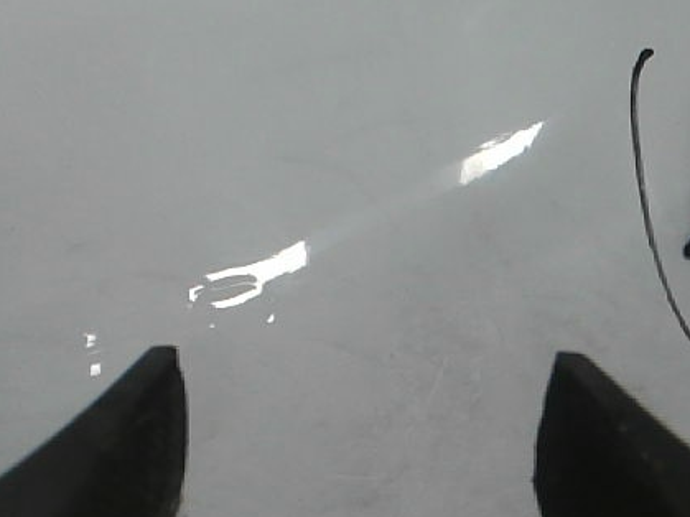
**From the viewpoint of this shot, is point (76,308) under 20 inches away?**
Yes

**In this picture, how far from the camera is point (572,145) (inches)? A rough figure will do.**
9 inches

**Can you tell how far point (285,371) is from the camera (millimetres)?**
205 millimetres

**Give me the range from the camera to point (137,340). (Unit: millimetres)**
192 millimetres

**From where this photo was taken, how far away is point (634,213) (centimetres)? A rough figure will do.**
25 centimetres

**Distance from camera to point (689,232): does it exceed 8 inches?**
Yes

